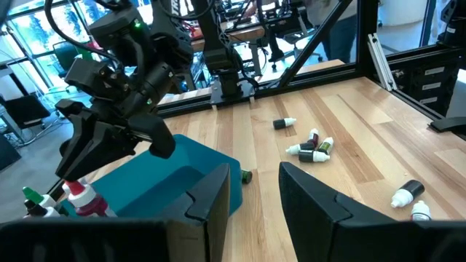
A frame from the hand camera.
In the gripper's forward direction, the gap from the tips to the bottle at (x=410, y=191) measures 14.6 cm.
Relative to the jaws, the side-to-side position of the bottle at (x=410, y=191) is 20.2 cm right.
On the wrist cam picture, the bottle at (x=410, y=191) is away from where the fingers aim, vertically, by 10.8 cm down.
